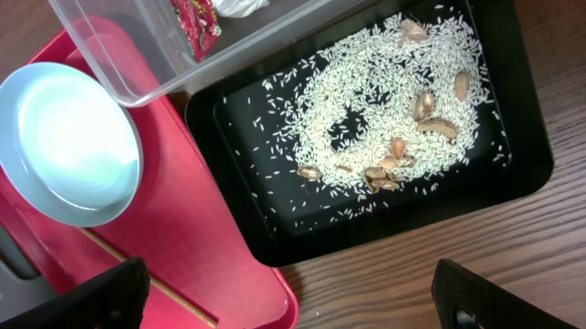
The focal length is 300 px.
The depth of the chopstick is 0.373 m.
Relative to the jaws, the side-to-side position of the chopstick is 0.247 m left.
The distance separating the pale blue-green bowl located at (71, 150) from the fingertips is 0.360 m.
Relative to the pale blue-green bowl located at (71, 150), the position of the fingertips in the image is lower.
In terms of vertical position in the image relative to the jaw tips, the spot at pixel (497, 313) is further down.
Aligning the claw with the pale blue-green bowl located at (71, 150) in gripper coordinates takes 0.256 m left and 0.057 m down.
